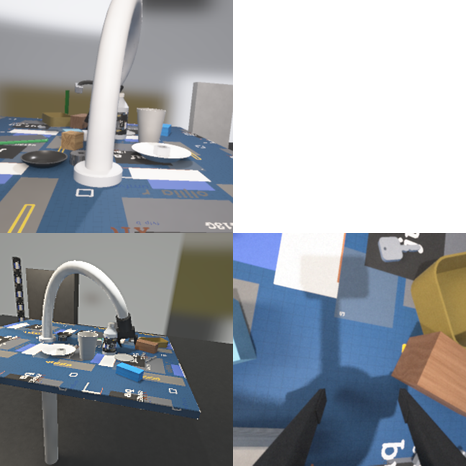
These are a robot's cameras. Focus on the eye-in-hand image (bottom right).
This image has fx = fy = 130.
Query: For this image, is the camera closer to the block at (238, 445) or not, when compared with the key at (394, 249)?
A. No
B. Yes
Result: B
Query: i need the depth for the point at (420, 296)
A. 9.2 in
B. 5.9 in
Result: B
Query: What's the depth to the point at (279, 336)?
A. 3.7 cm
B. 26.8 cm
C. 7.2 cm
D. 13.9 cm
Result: D
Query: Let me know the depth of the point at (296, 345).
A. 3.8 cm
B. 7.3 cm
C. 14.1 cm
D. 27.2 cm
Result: C
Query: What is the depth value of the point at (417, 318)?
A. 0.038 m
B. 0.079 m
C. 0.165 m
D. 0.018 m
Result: C
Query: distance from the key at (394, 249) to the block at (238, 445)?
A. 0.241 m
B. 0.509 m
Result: A
